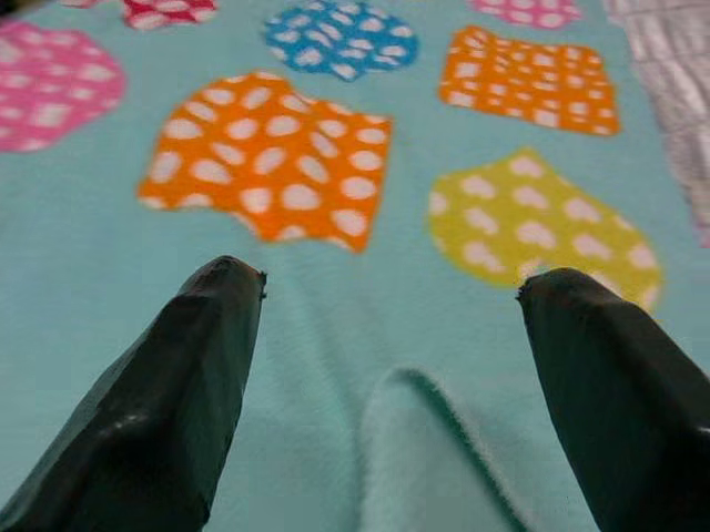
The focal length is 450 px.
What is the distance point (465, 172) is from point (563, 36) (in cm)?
25.8

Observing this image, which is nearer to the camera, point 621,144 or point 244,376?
point 244,376

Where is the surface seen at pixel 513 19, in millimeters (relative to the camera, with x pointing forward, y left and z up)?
(441, -156, 238)

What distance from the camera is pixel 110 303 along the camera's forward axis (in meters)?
0.187

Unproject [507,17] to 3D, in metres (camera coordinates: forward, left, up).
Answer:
(0.442, -0.150, 0.241)

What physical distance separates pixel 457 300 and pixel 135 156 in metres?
0.186

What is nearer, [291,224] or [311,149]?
[291,224]

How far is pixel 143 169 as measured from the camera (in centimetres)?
24.0

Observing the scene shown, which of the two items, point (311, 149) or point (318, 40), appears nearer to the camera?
point (311, 149)

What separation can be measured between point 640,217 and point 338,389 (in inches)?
8.28

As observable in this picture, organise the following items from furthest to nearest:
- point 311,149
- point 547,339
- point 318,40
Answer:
point 318,40 → point 311,149 → point 547,339

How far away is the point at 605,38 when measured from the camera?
43.5cm

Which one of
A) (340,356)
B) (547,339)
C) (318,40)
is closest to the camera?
(547,339)

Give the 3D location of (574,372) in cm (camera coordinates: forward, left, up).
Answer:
(8.0, -3.9, -1.9)

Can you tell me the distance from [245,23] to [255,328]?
0.347 metres

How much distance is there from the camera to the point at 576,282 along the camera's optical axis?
8.8 cm

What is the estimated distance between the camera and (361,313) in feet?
0.642

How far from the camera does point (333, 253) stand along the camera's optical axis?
216 mm

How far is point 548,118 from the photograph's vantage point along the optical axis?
325 mm

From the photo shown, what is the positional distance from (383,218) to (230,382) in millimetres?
168

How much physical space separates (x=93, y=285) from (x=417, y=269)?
0.468ft

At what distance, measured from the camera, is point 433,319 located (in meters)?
0.199

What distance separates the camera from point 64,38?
0.318 meters
